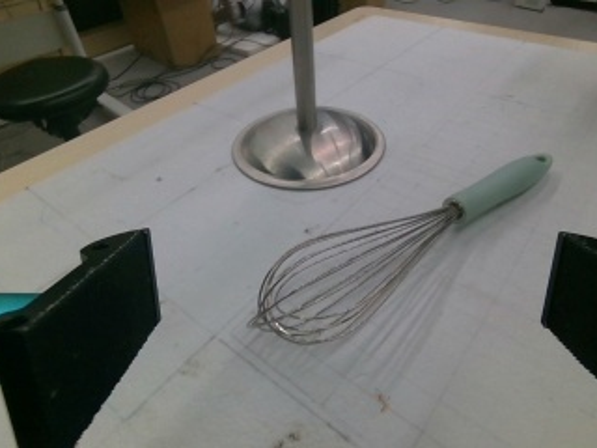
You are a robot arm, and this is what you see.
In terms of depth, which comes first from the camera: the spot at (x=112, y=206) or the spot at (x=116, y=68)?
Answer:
spot at (x=112, y=206)
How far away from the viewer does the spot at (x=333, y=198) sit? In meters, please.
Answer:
0.336
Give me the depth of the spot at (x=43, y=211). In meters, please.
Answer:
0.347
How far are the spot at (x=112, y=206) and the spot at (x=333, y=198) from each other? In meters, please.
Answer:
0.186
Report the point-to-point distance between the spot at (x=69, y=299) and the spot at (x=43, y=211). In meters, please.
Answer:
0.333
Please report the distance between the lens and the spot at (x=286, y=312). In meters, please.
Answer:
0.256
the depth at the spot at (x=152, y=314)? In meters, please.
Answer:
0.094
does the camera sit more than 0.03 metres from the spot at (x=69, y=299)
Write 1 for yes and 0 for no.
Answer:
1
